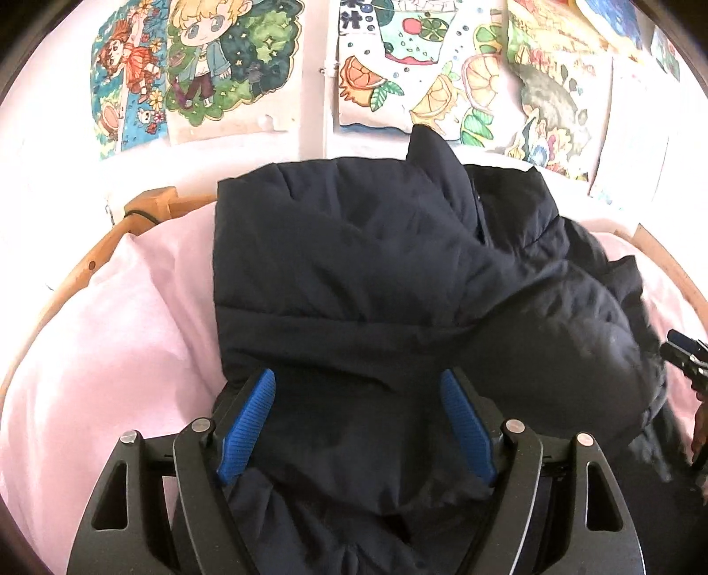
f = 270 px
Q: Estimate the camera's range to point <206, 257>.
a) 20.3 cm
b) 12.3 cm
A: a
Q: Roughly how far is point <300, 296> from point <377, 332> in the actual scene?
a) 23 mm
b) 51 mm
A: b
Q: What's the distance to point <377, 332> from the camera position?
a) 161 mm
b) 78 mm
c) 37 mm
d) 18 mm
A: a
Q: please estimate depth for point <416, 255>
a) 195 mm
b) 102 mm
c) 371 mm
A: a
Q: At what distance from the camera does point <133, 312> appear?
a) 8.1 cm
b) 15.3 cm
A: b
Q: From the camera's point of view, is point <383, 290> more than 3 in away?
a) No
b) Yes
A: b
